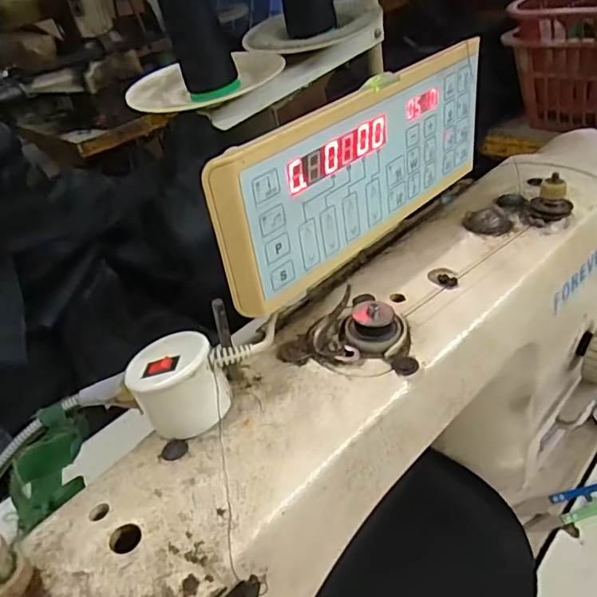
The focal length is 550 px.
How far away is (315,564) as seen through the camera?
0.741 feet

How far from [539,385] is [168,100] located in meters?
0.342

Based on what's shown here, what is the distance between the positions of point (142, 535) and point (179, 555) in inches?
0.64

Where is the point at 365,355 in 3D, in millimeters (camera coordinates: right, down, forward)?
(32, 27, 260)

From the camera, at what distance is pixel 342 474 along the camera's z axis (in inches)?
8.90

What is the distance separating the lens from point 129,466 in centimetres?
22.5

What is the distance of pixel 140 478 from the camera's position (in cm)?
21.7

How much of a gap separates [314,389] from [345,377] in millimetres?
16

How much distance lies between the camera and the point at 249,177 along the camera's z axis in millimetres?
240

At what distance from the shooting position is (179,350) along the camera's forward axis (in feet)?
0.758

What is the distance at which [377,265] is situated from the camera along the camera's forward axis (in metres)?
0.326

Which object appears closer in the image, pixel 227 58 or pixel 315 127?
pixel 315 127

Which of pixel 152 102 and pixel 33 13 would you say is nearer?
pixel 152 102

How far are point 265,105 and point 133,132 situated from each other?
1.203 meters

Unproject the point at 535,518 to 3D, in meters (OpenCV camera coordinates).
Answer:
(0.182, 0.169, 0.421)

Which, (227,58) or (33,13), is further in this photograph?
(33,13)

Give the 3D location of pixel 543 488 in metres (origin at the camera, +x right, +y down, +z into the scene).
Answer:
(0.197, 0.152, 0.438)

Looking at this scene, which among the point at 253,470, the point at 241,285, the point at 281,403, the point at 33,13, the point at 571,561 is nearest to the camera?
the point at 253,470

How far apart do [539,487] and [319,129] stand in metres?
0.345

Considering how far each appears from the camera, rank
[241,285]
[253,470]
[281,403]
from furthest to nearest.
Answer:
[241,285] → [281,403] → [253,470]

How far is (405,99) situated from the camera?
11.82 inches

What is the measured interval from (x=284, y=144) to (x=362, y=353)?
0.339 ft

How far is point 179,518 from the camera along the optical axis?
200mm
